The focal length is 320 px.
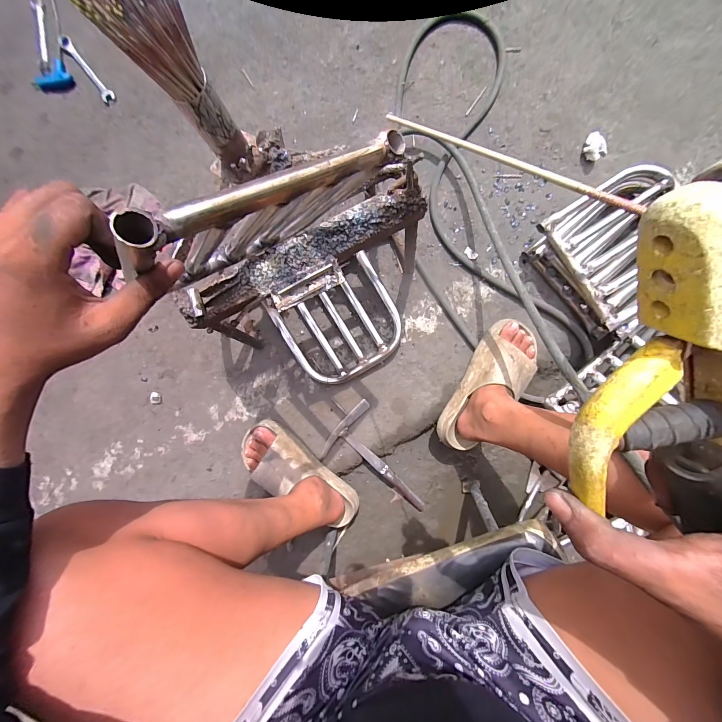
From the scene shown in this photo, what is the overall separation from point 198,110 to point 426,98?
1.774 ft

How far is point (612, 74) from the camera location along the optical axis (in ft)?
2.194

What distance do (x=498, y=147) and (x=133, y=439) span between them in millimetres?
1041

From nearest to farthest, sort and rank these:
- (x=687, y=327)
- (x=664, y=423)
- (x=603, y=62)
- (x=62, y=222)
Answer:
(x=687, y=327)
(x=664, y=423)
(x=62, y=222)
(x=603, y=62)

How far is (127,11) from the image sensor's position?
0.259 meters

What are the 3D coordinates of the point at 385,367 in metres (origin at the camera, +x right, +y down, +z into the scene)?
(0.054, 0.015, 0.706)

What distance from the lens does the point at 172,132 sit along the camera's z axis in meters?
0.712

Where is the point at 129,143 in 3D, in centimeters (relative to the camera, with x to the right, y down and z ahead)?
(-51.9, -48.9, 71.3)

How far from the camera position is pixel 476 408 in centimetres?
61.6

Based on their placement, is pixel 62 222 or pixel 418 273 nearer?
pixel 62 222

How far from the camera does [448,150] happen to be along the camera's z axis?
677 mm

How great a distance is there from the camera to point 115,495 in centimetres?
73.4

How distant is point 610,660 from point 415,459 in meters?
0.506

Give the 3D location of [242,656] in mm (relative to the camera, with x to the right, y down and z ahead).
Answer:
(-112, 280, 301)

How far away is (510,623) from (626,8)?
1.154 metres

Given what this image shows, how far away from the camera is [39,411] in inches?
28.63

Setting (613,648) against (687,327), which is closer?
(687,327)

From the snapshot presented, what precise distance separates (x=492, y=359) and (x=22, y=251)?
64.1cm

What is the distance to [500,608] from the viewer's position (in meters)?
0.372

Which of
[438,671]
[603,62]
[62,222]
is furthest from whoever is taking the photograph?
[603,62]

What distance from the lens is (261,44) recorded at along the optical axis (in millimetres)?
702

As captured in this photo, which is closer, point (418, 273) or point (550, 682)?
point (550, 682)

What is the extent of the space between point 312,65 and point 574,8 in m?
0.567
